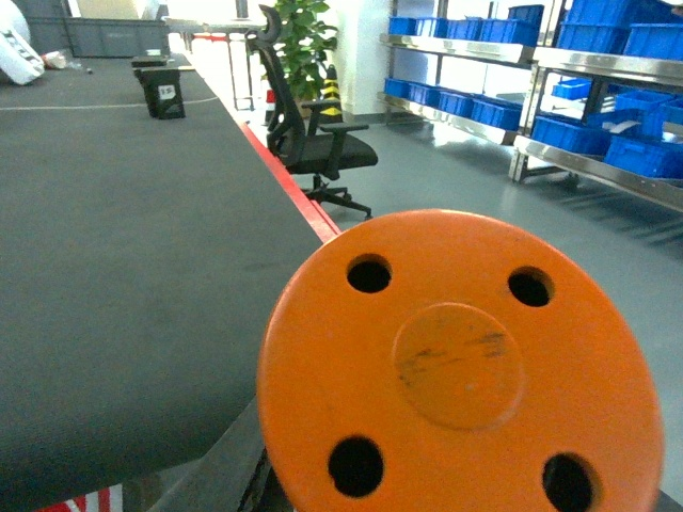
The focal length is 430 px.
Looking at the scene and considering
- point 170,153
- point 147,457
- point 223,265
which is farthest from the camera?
point 170,153

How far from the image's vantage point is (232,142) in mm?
1046

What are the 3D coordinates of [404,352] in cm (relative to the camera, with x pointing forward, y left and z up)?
(7.1, -0.9, -1.4)

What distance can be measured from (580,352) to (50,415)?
0.412m

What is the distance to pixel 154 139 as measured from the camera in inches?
41.58

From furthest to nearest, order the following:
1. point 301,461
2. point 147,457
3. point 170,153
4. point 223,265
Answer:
point 170,153 > point 223,265 > point 147,457 > point 301,461

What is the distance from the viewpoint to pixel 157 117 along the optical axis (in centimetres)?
124.4

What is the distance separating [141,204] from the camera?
0.720 metres

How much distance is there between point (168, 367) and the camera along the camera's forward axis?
0.398m

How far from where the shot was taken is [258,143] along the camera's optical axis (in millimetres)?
1044

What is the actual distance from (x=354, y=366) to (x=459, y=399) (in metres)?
0.017

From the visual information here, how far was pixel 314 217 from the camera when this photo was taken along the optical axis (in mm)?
696

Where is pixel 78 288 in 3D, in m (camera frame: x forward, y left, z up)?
(0.500, 0.318, -0.026)

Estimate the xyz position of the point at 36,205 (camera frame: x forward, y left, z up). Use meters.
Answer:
(0.702, 0.515, 0.101)

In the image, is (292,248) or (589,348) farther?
(292,248)

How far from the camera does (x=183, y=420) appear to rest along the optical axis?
1.221 ft

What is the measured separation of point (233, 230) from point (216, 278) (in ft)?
0.453

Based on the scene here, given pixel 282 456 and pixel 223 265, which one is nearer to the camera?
pixel 282 456

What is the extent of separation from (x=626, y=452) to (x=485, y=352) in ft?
0.078

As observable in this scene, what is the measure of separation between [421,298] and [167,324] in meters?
0.430

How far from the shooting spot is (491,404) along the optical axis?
0.066 metres

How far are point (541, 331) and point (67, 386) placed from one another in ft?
1.385

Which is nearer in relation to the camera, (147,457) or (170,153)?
(147,457)
